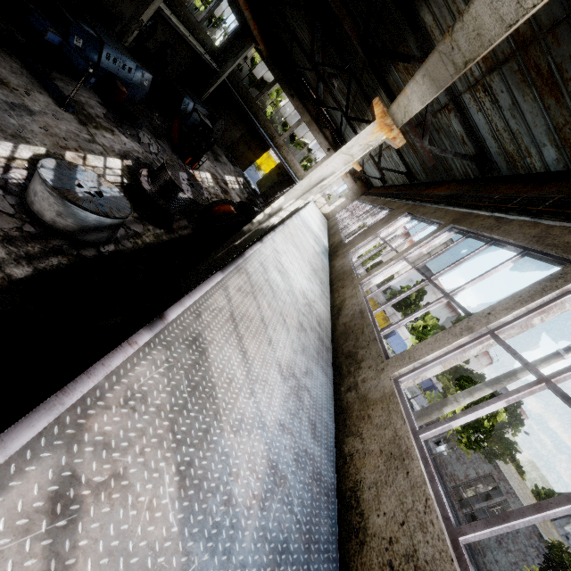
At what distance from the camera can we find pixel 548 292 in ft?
10.9

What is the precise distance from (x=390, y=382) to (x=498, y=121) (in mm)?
6549

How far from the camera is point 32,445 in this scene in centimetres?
124

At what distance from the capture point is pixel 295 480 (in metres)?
2.52

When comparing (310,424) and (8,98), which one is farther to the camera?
(8,98)

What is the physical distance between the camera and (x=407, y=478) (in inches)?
102

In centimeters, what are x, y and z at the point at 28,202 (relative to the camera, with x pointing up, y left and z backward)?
(187, 580, -646)

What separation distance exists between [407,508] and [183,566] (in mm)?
1850

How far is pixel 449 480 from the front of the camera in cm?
2286

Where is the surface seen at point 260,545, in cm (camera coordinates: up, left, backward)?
(-170, 16, -187)

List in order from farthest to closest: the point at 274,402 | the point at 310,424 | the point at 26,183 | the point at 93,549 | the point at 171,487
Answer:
1. the point at 26,183
2. the point at 310,424
3. the point at 274,402
4. the point at 171,487
5. the point at 93,549

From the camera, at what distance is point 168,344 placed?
86.5 inches

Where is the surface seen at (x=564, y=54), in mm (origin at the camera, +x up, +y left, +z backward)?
(3430, -4147, -4246)

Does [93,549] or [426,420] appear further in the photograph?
[426,420]

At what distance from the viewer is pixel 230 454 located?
209 cm

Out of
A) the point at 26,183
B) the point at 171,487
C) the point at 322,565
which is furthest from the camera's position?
the point at 26,183

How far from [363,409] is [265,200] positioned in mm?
28124

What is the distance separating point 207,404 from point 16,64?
44.2 ft

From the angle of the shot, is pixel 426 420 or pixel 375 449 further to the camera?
pixel 426 420

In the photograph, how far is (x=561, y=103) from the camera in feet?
15.6

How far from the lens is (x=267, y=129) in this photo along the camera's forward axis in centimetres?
2752

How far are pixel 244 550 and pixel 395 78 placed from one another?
1241 cm

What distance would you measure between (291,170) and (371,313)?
81.1ft
